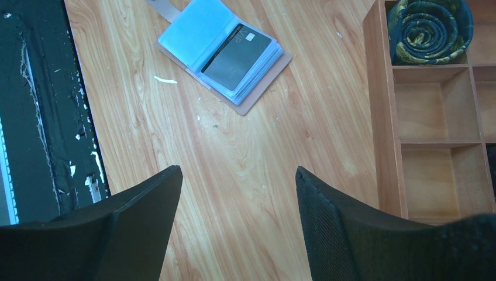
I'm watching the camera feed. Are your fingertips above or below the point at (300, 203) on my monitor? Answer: above
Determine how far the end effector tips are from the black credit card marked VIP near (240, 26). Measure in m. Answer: 0.248 meters
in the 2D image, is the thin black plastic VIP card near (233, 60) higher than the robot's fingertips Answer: yes
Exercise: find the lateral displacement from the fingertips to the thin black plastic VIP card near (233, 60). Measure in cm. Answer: left by 1.1 centimeters
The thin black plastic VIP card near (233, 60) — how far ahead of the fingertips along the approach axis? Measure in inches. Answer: 7.9 inches
